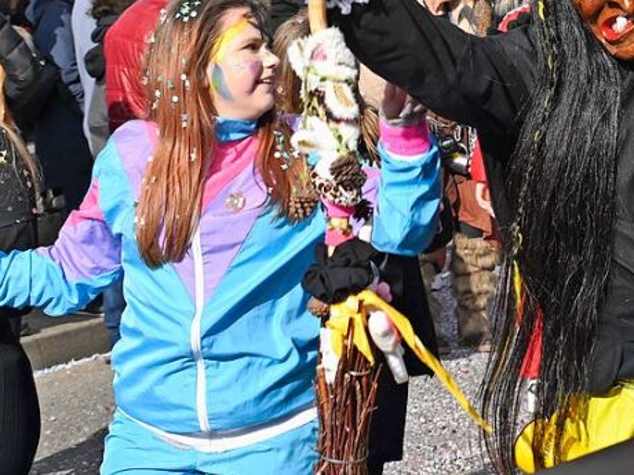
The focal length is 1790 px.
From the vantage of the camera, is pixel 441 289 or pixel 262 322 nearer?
pixel 262 322

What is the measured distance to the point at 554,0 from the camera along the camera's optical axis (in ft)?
11.0

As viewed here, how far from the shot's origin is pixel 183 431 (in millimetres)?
3709

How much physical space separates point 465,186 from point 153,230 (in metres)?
4.30

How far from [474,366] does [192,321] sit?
16.2 feet

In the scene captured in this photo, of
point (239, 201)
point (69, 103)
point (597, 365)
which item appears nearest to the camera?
point (597, 365)

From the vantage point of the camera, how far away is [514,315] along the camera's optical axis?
3.47 meters

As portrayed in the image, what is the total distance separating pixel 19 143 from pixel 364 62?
142 cm

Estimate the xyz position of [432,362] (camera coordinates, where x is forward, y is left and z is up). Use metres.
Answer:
(3.51, -0.22, -0.24)

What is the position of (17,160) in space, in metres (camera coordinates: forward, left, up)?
(4.28, 0.71, 0.18)

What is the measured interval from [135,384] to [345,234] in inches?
24.0

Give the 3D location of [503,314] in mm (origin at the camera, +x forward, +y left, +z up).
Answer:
(3513, -366, -151)

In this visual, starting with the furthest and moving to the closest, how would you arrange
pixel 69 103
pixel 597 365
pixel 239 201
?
pixel 69 103
pixel 239 201
pixel 597 365

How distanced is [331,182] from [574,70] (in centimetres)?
51

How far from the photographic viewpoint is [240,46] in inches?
155

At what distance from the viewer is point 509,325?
138 inches

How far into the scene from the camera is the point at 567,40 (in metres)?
3.31

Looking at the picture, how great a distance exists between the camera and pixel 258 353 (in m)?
3.74

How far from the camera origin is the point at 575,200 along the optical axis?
3.21 m

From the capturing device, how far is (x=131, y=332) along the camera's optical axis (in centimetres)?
388

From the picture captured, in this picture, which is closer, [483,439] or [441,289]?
[483,439]

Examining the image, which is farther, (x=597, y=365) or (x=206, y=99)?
(x=206, y=99)

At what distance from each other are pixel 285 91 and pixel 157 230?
671mm
